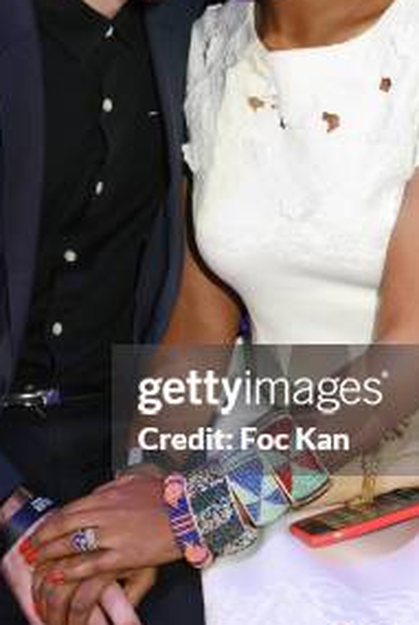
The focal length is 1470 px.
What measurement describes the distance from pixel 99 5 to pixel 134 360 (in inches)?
21.2

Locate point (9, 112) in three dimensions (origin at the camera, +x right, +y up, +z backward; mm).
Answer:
(-266, 266, -1951)

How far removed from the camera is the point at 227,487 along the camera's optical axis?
6.23 ft

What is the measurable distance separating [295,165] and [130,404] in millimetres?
461

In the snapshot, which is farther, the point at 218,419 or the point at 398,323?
the point at 218,419

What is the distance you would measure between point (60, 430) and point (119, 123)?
461mm

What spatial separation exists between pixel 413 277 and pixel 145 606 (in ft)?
1.96

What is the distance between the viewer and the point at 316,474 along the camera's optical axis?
190 cm

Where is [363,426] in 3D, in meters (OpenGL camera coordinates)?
(0.20, -0.15, -1.92)

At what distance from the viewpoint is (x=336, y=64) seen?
201 cm

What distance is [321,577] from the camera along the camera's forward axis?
1.84 m

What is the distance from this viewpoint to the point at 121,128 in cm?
212

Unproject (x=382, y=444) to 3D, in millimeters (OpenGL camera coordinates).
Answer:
(233, -176, -2002)

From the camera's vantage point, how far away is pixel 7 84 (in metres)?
1.95

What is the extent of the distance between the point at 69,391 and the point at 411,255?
597 millimetres

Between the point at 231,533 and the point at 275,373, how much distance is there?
1.05ft

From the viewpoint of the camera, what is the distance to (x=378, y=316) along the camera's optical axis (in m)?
1.94

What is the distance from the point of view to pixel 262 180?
6.75 ft

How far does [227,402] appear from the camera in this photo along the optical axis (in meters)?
2.24
